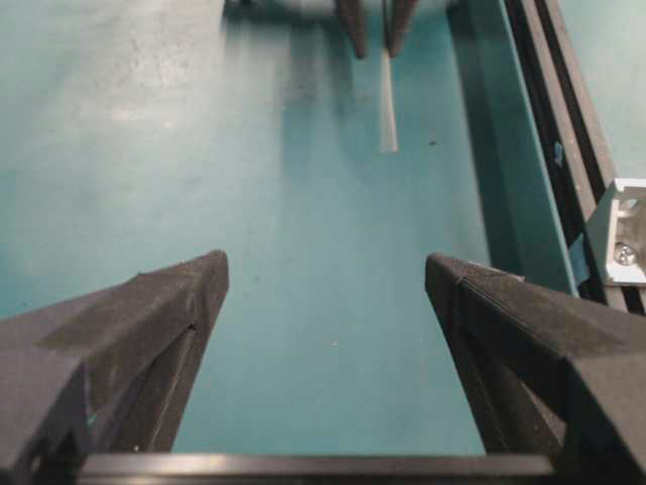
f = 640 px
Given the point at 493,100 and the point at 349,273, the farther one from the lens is the point at 493,100.
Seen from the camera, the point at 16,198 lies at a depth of 11.5 inches.
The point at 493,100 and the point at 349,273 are 5.3 inches apart.
